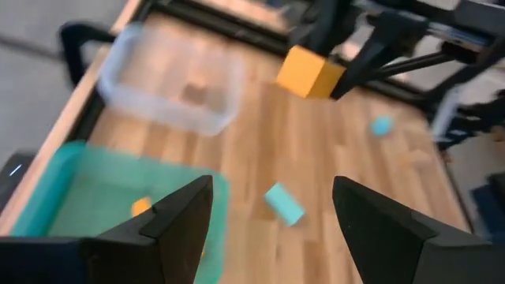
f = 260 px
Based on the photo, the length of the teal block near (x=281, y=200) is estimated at 6.0 centimetres.
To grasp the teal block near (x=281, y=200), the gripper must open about 3.4 centimetres.
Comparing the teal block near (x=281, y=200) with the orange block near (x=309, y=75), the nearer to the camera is the orange block.
